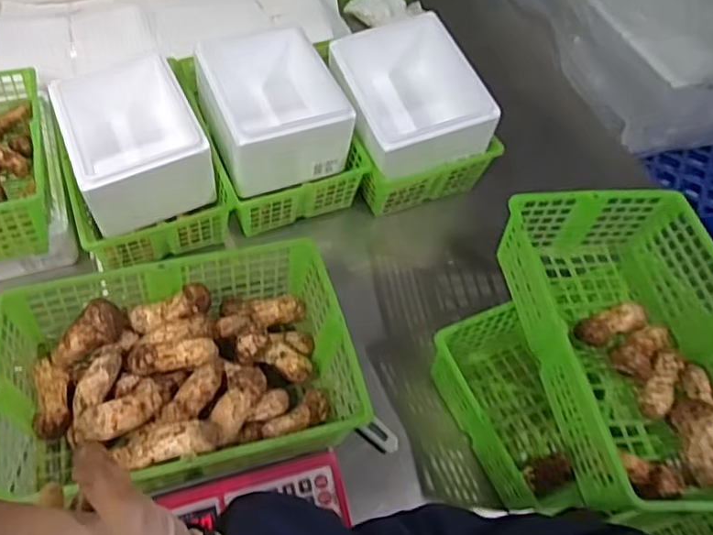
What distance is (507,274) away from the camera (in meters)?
0.78

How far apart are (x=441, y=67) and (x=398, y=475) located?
58.8 centimetres

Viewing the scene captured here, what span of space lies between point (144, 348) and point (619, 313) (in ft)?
1.75

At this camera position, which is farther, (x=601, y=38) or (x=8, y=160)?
(x=601, y=38)

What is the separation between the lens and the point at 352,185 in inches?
35.20

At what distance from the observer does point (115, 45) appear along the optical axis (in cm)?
97.7

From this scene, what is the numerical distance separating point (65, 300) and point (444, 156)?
1.819 feet

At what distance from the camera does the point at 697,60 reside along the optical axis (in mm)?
1662

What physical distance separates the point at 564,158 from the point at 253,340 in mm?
875

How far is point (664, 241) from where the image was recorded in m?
0.78

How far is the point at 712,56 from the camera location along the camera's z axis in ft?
5.33

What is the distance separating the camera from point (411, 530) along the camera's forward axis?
41.0 cm

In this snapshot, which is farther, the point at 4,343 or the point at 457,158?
the point at 457,158

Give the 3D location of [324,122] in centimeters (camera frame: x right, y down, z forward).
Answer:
(-4.9, -20.7, 81.6)

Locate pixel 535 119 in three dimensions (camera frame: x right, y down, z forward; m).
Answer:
(0.356, -0.310, 1.258)

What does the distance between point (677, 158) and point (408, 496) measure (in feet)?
5.41

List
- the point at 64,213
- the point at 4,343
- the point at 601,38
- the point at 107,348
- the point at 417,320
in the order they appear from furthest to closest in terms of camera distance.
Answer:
1. the point at 601,38
2. the point at 417,320
3. the point at 64,213
4. the point at 107,348
5. the point at 4,343

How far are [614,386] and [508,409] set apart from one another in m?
0.14

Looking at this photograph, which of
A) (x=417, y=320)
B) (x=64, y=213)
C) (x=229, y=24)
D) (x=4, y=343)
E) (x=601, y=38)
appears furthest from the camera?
(x=601, y=38)

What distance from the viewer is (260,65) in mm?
948

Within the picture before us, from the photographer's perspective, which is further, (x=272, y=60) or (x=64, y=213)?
(x=272, y=60)

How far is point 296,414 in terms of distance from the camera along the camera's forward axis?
604 millimetres

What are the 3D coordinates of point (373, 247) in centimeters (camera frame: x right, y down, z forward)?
(1.9, -3.4, 91.9)
